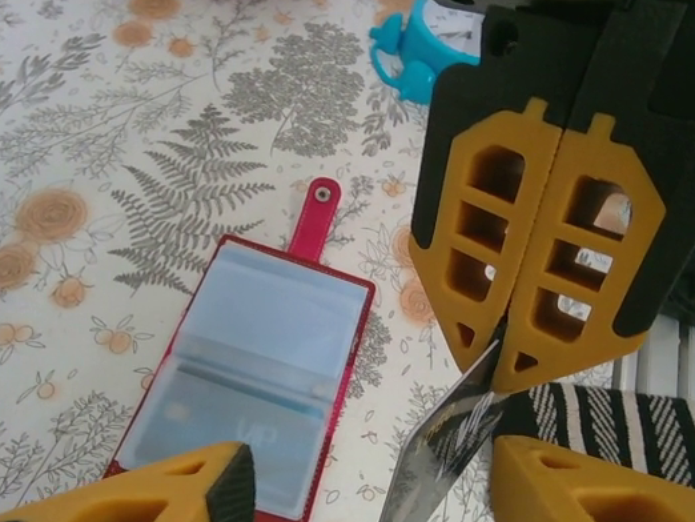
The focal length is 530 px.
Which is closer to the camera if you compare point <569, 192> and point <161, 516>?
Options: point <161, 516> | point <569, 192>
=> point <161, 516>
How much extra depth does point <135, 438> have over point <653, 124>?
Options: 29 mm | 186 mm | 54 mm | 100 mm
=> 186 mm
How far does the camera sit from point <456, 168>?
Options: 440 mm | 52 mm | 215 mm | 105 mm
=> 105 mm
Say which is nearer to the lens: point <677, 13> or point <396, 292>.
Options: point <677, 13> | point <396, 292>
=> point <677, 13>
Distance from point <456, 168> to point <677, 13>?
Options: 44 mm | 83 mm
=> 44 mm
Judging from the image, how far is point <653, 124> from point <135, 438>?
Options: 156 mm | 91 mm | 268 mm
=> 268 mm
